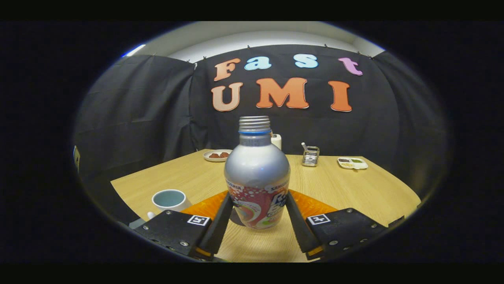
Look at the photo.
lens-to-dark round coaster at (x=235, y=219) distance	246 millimeters.
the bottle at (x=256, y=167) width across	61 millimeters.
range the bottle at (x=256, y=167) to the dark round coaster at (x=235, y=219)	238 millimeters.
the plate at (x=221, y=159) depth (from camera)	711 millimeters.
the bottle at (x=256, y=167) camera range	102 millimeters.
